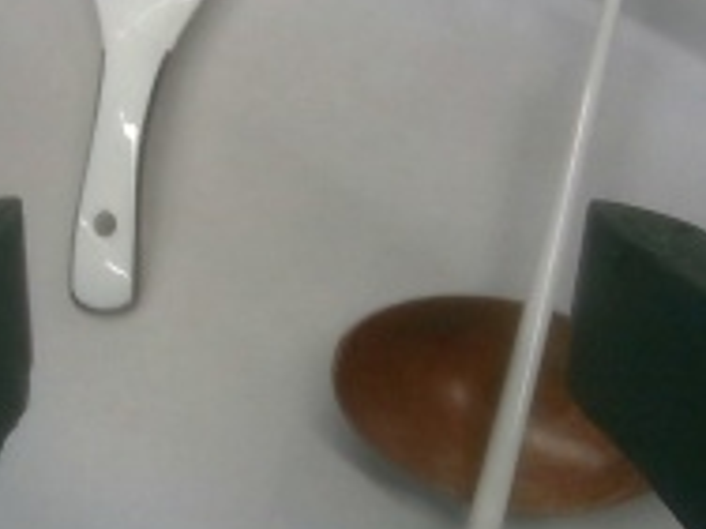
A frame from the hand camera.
* **true distance the glossy brown spoon at (426, 399) to the white rod at (550, 249):** 46mm
* **the glossy brown spoon at (426, 399) camera range:** 170mm
* **the white rod at (550, 249) camera distance:** 189mm
